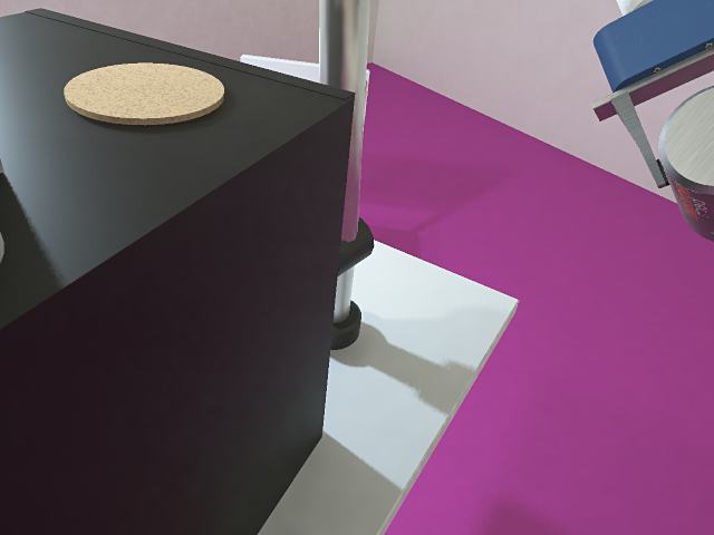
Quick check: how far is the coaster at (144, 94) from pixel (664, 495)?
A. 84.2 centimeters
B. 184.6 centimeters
B.
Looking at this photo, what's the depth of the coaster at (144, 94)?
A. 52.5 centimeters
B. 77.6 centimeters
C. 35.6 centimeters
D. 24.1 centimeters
C.
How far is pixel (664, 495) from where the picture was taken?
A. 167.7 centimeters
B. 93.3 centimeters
A.
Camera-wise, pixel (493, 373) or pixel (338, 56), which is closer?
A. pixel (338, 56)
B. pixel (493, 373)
A.
